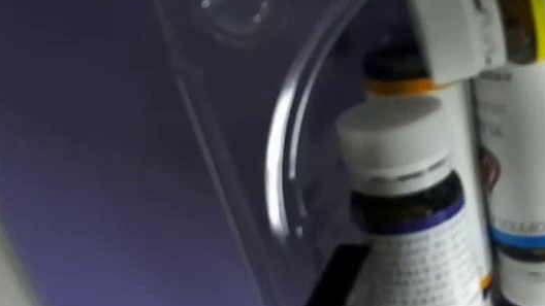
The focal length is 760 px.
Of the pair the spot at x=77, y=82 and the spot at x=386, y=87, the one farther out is the spot at x=77, y=82.
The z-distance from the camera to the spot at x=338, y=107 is 186mm.
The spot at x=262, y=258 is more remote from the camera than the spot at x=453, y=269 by 49mm.
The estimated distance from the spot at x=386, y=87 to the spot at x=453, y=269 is 41mm.
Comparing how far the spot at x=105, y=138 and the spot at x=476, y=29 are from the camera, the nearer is the spot at x=476, y=29.
